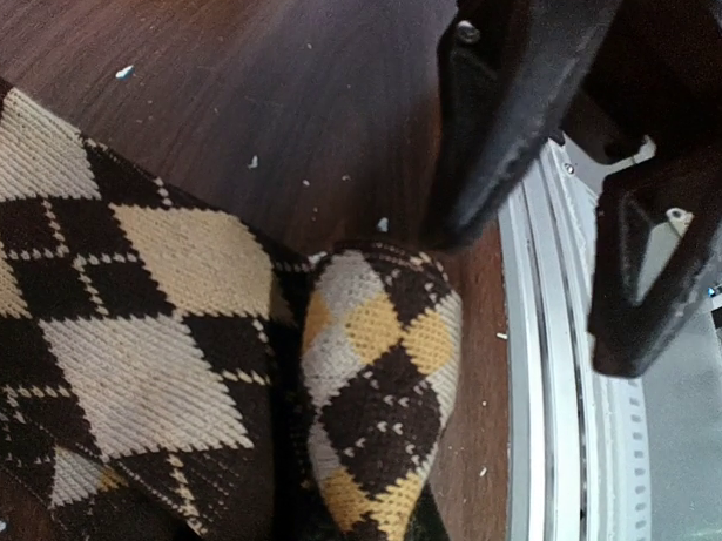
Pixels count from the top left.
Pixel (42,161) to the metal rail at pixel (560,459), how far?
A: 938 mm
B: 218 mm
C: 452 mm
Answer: B
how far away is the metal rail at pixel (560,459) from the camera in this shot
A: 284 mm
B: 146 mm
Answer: B
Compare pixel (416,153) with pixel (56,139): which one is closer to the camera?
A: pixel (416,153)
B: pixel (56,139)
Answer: B
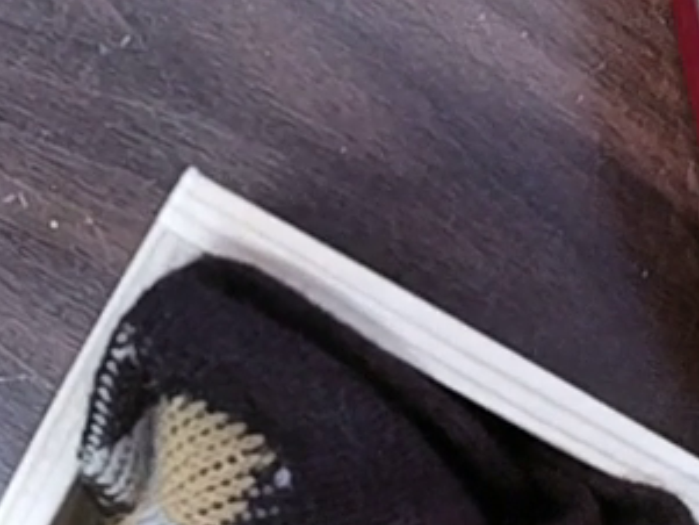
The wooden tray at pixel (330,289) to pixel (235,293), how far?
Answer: 10 mm.
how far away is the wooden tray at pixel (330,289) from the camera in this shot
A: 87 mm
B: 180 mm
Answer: A
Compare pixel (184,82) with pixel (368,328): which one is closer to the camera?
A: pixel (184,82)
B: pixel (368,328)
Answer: B
